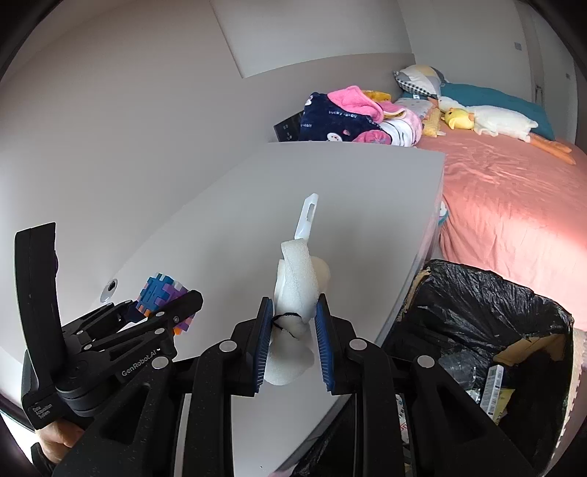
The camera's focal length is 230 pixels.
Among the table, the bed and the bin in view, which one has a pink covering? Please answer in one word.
Bed

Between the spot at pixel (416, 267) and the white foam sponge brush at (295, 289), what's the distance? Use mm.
about 187 mm

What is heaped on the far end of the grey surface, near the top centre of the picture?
It is a pile of colourful clothes or fabric.

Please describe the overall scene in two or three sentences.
A black gripper extends over a smooth grey surface, with a white, foam-like brush between its two fingers. A colourful patterned block is visible to the left, and a container lined with a black bag stands at the lower right. In the background are a pile of fabric and a bed with a pink sheet and several pillows.

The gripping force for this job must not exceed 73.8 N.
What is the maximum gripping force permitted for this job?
The maximum permitted gripping force is 73.8 N.

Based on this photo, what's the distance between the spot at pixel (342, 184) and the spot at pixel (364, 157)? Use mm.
about 97 mm

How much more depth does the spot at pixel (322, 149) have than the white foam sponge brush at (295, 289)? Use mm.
about 354 mm

